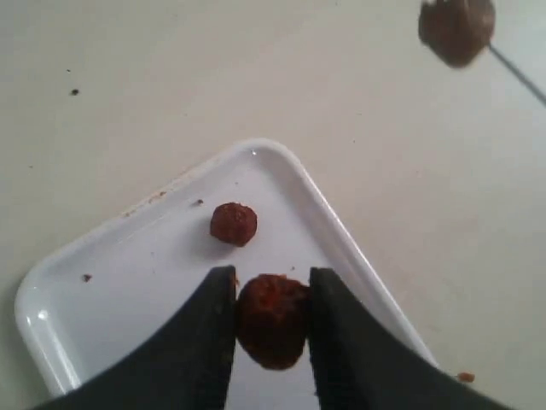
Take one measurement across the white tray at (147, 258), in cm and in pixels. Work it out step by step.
True size: about 20.4 cm
Edge pixels: (25, 278), (359, 250)
Size in the image = sqrt((359 - 25)^2 + (278 - 250)^2) = 335 px
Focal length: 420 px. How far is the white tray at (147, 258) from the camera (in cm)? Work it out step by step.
Distance from the camera = focal length * true size / size in the image = 420 * 20.4 / 335 = 25.6 cm
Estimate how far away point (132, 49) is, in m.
0.300
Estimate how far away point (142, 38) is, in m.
0.303
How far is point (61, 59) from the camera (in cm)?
29.5
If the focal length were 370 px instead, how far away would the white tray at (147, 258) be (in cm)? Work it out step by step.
Distance from the camera = focal length * true size / size in the image = 370 * 20.4 / 335 = 22.5 cm
